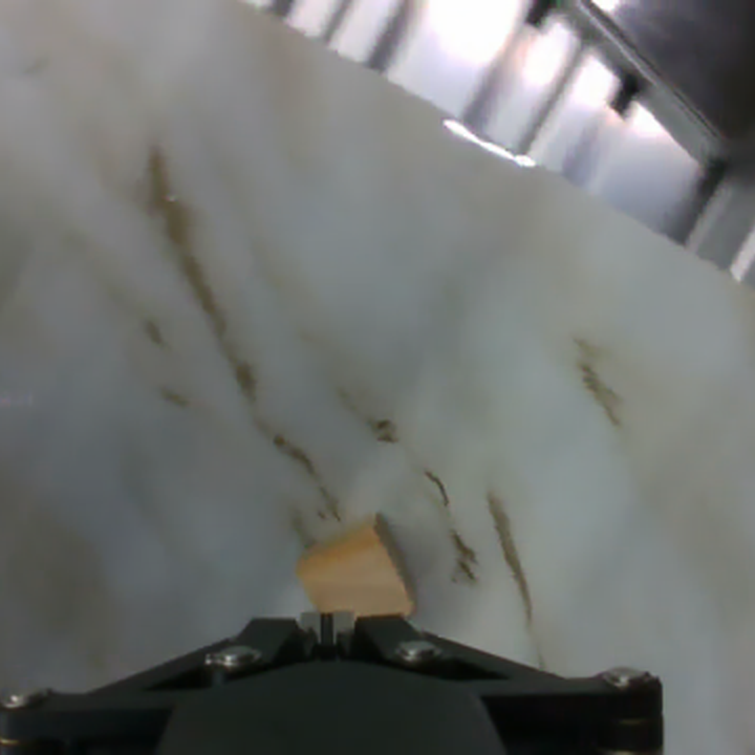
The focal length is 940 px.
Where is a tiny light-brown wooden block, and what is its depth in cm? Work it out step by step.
Position in the image: (349, 569)
Endpoints: (314, 603), (399, 563)
Size in the image = √((399 − 314)² + (603 − 563)²) = 94 px
Physical size ≈ 3.1 cm
Depth = focal length × physical size ÷ size in the image = 940 × 3.1 ÷ 94 = 31.0 cm
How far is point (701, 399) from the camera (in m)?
0.324
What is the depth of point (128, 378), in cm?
33.8
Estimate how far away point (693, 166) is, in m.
0.325
